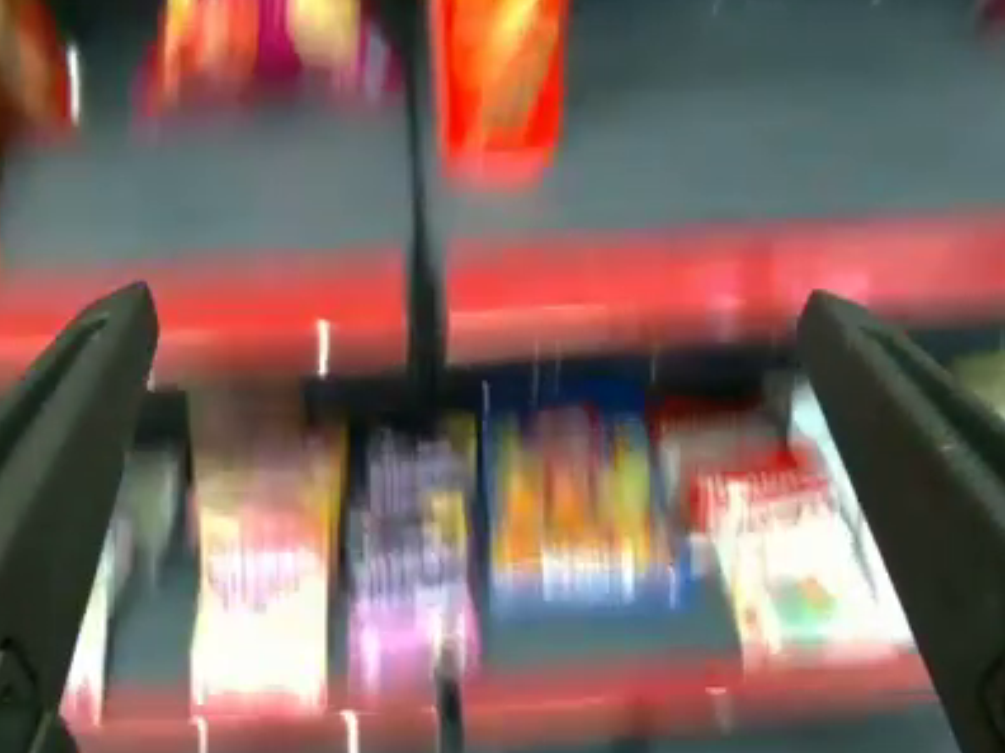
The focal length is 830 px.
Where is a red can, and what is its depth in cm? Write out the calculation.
Position in the image: (496, 24)
Edges: (432, 32), (564, 32)
Apparent size = 564 − 432 = 132 px
Real size ≈ 6.3 cm
Distance from the camera = focal length × real size / apparent size = 830 × 6.3 / 132 = 39.6 cm
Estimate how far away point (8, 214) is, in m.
0.42
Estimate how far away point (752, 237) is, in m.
0.37
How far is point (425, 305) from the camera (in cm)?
39.6
